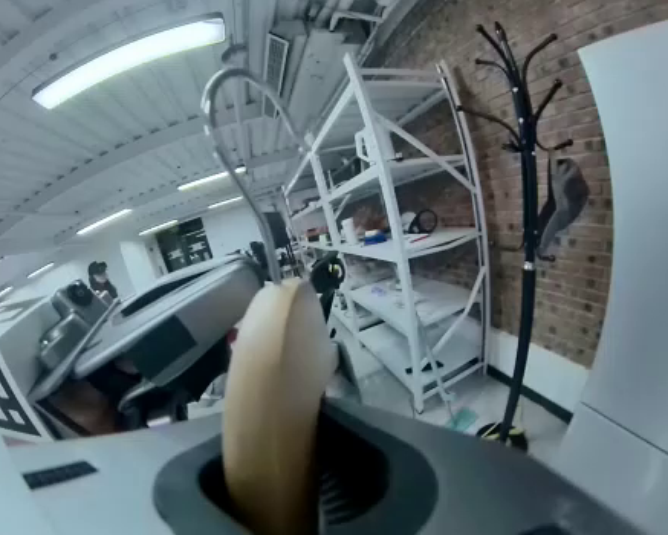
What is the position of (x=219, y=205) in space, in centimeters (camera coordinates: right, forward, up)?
(-251.6, 467.9, 140.8)

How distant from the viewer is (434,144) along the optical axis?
145.2cm

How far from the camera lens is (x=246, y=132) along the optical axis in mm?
3126

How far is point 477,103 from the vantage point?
1.04 meters

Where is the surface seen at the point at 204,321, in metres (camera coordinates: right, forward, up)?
(-0.060, 0.095, -0.025)

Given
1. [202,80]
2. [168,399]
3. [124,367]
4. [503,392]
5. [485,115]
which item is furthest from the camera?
[202,80]

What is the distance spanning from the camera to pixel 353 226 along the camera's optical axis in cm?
168.2

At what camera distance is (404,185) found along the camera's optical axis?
1.93 metres

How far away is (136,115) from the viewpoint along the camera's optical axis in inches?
64.03

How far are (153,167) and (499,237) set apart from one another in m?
4.39

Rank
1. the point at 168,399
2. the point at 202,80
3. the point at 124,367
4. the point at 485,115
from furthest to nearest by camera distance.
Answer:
the point at 202,80, the point at 485,115, the point at 168,399, the point at 124,367

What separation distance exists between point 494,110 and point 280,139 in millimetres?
3785

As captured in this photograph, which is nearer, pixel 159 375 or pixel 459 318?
pixel 159 375

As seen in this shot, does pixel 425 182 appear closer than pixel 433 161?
No

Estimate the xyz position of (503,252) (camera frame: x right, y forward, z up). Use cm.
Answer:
(99.9, 122.7, 9.3)

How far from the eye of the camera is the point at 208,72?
5.159 ft

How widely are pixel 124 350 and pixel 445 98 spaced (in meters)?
1.76

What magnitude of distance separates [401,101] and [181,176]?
4.31m

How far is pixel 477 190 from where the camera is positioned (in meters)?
1.17

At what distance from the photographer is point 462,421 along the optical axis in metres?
1.18

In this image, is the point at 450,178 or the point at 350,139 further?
the point at 350,139

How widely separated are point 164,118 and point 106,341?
305.7cm

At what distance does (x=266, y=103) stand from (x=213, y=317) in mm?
2793
